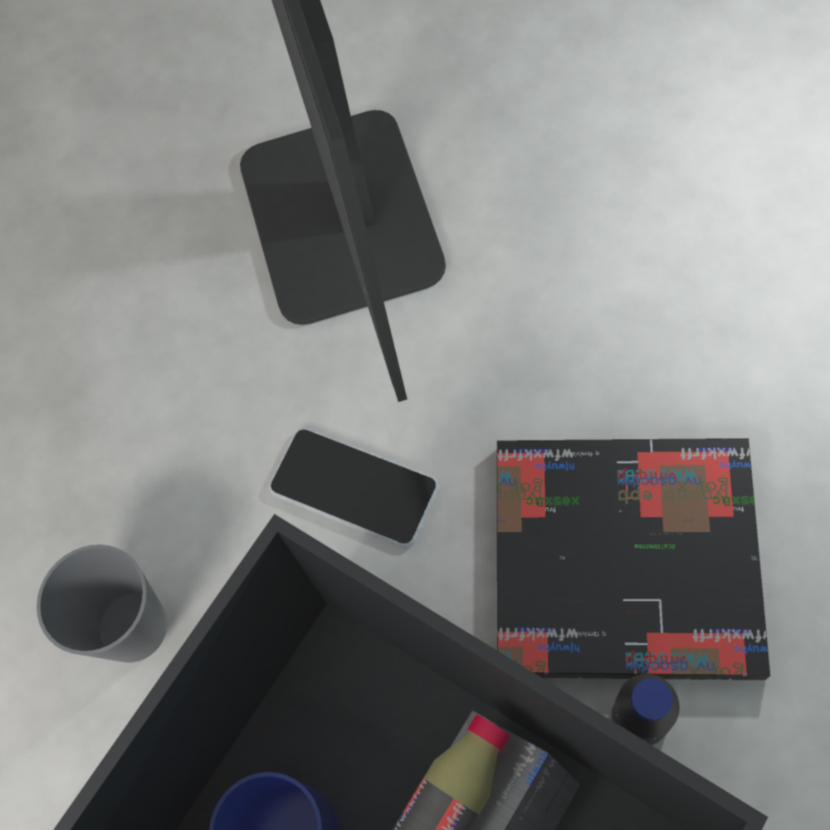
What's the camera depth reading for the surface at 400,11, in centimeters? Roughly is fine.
126
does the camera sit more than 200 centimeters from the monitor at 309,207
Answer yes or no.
No.
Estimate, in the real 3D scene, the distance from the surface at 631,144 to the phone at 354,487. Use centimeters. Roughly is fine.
46
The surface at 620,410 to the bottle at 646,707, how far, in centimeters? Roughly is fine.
30
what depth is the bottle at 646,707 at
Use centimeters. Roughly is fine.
86
